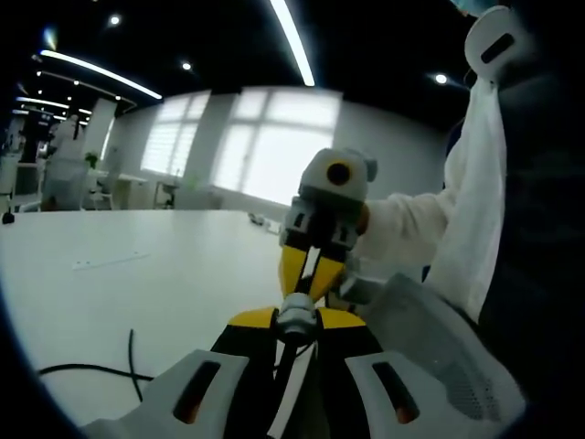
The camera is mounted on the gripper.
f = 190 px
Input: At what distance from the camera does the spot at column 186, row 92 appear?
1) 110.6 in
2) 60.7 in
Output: 1
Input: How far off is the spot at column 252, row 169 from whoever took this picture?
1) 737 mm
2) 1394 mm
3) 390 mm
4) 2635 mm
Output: 4
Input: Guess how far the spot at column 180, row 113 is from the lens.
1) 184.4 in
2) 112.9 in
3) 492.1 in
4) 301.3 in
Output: 2
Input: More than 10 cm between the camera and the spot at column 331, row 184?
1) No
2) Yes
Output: 2
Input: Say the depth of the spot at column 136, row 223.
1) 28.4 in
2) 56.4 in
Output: 1
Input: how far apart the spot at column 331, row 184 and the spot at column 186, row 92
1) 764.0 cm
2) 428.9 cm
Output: 2
